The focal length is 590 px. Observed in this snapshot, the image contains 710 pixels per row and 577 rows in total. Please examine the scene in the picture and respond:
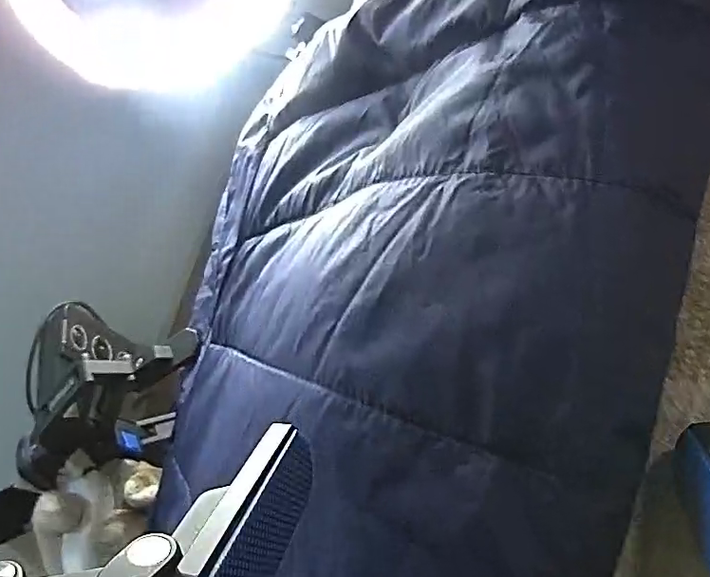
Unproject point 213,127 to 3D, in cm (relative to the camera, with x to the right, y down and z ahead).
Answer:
(-64.3, -68.4, 243.1)

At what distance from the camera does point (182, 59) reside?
1.509 feet

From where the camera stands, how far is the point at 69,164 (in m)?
2.074

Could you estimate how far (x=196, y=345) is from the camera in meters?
0.337

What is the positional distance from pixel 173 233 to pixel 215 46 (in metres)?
2.089

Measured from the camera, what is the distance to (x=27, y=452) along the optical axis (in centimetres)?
34.2

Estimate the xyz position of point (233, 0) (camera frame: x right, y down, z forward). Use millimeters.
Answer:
(-110, -228, 425)

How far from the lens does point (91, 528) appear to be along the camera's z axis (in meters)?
0.334

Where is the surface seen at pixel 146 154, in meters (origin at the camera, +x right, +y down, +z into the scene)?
(-0.884, -0.533, 2.260)

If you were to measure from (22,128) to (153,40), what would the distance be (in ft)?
6.239

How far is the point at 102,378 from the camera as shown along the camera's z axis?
1.113 feet

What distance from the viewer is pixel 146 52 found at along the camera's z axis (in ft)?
1.496

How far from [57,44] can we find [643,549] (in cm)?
54.8

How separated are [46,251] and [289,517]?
2.336m

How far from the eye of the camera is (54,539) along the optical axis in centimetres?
33.3

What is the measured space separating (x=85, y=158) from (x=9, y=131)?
1.159ft

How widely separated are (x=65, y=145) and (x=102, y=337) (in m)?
2.043

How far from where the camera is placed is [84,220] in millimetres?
2161
